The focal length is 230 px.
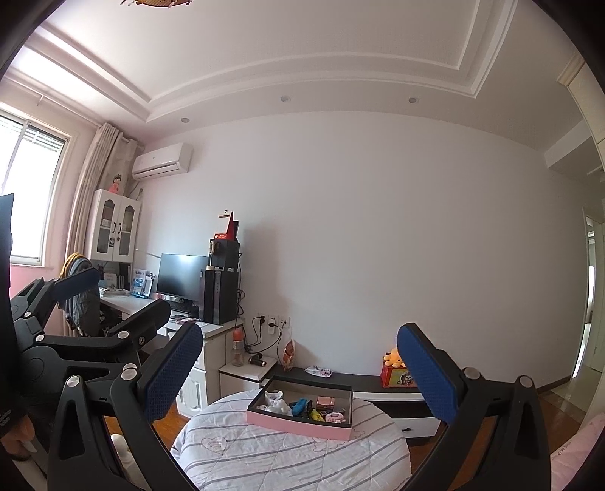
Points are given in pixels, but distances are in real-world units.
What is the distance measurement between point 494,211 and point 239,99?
94.84 inches

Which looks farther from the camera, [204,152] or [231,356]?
[204,152]

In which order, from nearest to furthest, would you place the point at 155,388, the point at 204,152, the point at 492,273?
the point at 155,388
the point at 492,273
the point at 204,152

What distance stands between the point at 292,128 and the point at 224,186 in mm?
805

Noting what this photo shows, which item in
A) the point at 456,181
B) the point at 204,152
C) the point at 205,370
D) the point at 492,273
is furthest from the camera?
the point at 204,152

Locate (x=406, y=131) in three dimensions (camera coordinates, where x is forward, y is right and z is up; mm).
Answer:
(1642, 938, 1097)

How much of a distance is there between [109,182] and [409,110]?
122.09 inches

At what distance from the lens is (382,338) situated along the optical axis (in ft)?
5.07

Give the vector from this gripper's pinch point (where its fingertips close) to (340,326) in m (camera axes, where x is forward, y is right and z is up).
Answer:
(1.489, 0.307, -0.455)

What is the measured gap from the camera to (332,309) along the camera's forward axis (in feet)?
5.39

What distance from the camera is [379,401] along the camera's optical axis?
115.5cm

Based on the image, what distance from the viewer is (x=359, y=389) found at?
1297 millimetres

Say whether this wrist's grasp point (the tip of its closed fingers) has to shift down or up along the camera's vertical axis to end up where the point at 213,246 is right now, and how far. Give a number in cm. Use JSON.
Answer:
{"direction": "up", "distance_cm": 12.2}

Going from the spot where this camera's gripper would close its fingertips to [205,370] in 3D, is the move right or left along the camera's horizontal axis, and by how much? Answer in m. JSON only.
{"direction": "left", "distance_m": 0.570}

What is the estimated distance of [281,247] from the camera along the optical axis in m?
1.76

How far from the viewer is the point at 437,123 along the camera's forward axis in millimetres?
1581

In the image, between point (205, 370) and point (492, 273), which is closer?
point (205, 370)

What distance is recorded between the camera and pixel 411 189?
5.252ft

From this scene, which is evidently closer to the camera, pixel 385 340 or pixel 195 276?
pixel 385 340

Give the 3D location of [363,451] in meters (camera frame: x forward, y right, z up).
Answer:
(0.403, 0.157, -0.468)

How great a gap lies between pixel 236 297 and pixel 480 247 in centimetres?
197.0

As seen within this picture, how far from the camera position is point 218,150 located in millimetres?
2006

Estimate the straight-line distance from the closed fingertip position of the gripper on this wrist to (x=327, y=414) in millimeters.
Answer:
598

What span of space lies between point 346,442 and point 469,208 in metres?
1.85

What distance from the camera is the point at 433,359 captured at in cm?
8.2

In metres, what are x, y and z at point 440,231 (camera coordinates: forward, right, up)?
(1.525, 1.080, 0.206)

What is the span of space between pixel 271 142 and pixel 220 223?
2.908ft
